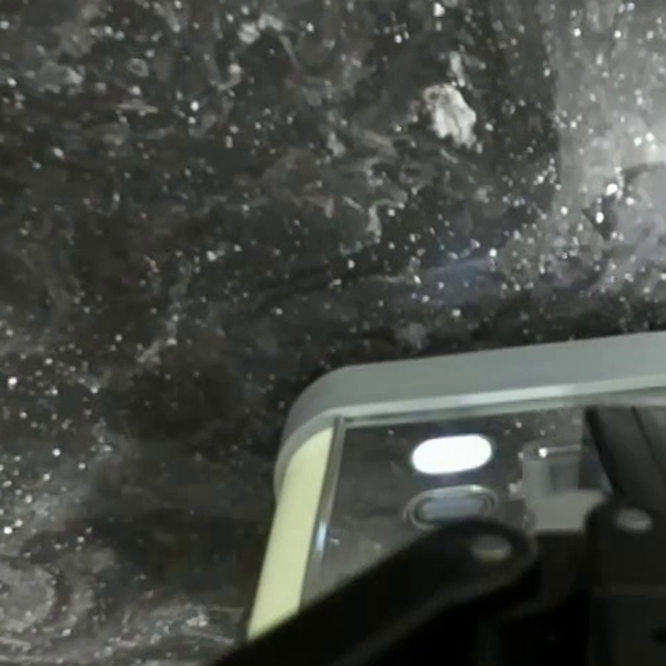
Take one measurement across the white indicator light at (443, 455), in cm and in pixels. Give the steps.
Physical size: about 1.7 cm
Edges: (410, 460), (493, 449)
Apparent size = sqrt((493 - 410)^2 + (460 - 449)^2) = 84 px
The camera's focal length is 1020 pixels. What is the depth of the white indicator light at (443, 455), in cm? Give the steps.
Distance from the camera = focal length * physical size / apparent size = 1020 * 1.7 / 84 = 20.6 cm
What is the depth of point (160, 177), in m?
0.224
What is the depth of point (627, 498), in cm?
13.5
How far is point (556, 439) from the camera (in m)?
0.209
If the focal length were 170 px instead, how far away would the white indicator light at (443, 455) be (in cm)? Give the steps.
Distance from the camera = focal length * physical size / apparent size = 170 * 1.7 / 84 = 3.4 cm
